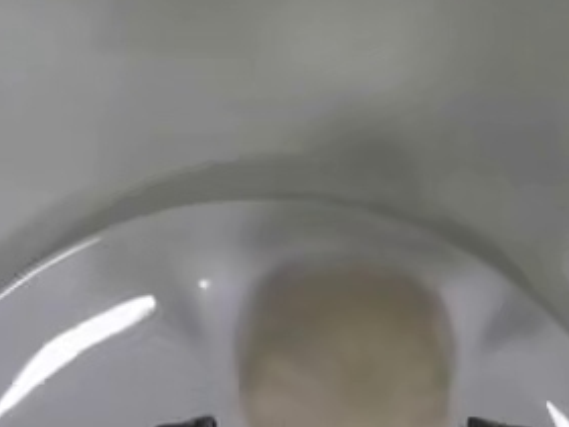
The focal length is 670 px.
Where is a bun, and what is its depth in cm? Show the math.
Location: (343, 373)
Edge pixels: (237, 373), (454, 373)
Span in the image = 454 − 237 = 217 px
True span ≈ 8.7 cm
Depth = focal length × true span ÷ span in the image = 670 × 8.7 ÷ 217 = 26.9 cm
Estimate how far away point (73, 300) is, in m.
0.25
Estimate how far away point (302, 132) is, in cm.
27.9
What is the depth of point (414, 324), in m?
0.27
